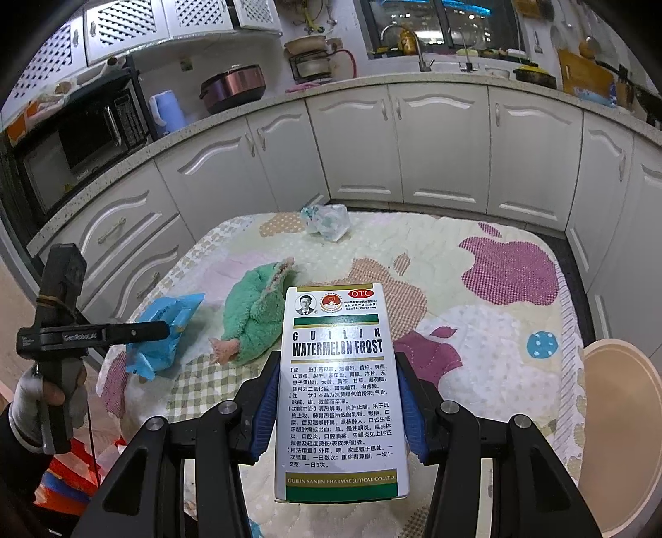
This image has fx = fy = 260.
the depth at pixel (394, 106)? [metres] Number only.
0.926
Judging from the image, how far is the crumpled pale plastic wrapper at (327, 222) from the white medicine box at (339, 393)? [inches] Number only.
10.3
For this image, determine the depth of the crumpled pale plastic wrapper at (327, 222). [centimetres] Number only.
32.3
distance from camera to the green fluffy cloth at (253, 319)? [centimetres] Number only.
21.2
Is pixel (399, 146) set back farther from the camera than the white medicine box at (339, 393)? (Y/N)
Y
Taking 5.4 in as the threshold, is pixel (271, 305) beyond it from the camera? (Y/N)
Y
